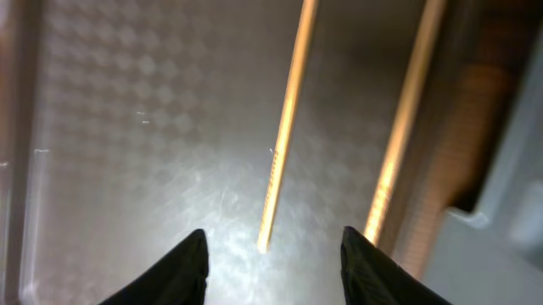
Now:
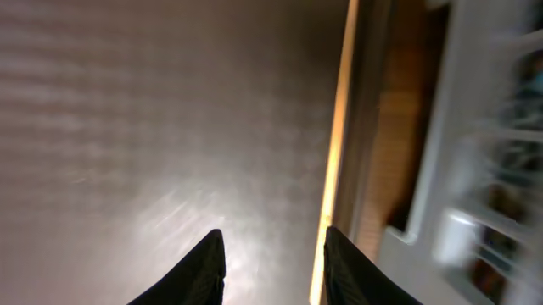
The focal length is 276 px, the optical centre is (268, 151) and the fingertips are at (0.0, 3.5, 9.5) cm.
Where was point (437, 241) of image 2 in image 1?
[518, 222]
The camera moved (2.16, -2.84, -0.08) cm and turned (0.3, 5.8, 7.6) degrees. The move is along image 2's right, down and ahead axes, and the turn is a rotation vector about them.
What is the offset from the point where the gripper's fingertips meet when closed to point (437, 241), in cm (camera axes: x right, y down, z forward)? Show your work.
Match in image 1: (518, 222)
Lens distortion: small
Without the rotation = (518, 222) rotated by (-0.3, -5.8, -7.6) degrees = (478, 188)
Disparity in y = 188 - 241 = -53 px
Pixels from centre = 188 - 151 = 37 px
Depth = (focal length × move down - pixels from centre × move ahead) / disparity = (276 × (-2.84) - 37 × (-0.08)) / (-53) = (-783.84 - (-2.96)) / (-53) = -780.88 / (-53) = 14.7 cm
Right of the camera = (x - centre x) × depth / focal length = (437 - 268) × 14.7 / 276 = 9.0 cm
Down from the camera = (y - centre y) × depth / focal length = (241 - 151) × 14.7 / 276 = 4.8 cm
From the fingertips = (right, down, depth) - fingertips = (9.0, 4.8, 14.7) - (0.0, 3.5, 9.5) = (9.0, 1.3, 5.2) cm
Would closing now pinch that exact spot? no
